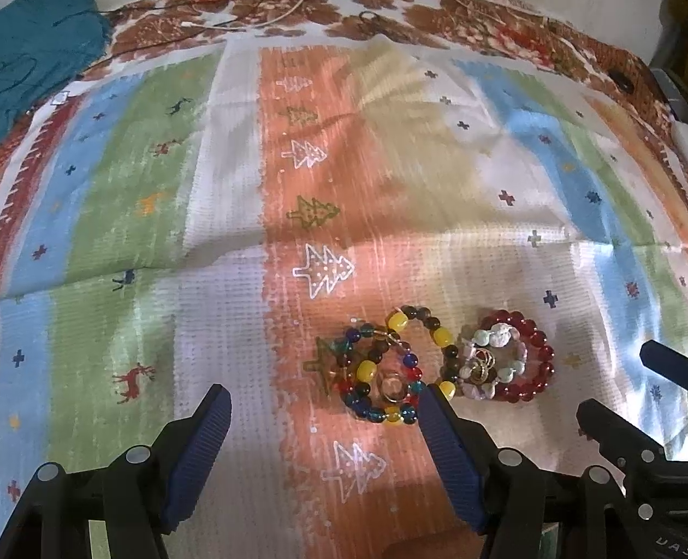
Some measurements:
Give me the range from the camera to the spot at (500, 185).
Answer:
0.31 meters
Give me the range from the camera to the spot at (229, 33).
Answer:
0.45 meters
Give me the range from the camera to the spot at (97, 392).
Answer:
0.18 meters
